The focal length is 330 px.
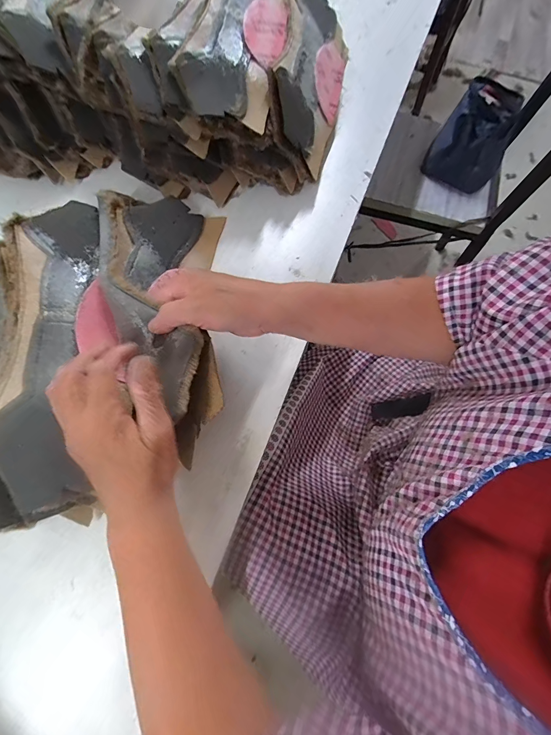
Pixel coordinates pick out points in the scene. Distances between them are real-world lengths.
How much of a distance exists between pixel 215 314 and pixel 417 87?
5.959 feet

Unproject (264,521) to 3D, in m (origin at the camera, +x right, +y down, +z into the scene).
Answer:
(-0.012, 0.171, 0.361)

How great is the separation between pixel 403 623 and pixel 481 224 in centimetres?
93.6

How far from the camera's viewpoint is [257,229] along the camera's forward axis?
1.458 ft

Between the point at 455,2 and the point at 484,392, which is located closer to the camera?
the point at 484,392

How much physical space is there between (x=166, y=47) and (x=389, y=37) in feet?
1.603

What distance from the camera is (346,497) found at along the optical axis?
45.3cm

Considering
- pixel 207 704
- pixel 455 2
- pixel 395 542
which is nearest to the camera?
pixel 207 704

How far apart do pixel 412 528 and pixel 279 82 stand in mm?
512

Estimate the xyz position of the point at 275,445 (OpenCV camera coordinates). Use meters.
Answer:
(0.000, 0.099, 0.414)

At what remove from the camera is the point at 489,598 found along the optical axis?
22.0 centimetres

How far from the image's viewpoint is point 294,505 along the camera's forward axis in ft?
1.272

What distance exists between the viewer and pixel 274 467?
39.8 cm

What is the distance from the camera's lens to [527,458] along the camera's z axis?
211 millimetres

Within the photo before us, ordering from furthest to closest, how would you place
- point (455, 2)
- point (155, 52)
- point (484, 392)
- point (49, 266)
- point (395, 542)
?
1. point (455, 2)
2. point (155, 52)
3. point (49, 266)
4. point (484, 392)
5. point (395, 542)

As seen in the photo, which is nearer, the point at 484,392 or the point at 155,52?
the point at 484,392

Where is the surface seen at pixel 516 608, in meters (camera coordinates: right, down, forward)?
(0.154, 0.154, 0.209)

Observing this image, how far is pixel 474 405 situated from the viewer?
0.915ft

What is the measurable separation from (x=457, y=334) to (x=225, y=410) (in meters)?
0.251

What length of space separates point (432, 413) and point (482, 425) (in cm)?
7.0

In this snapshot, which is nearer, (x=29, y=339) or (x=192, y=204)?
(x=29, y=339)

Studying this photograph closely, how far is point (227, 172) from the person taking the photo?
0.446m

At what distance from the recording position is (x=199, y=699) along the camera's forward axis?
0.670ft
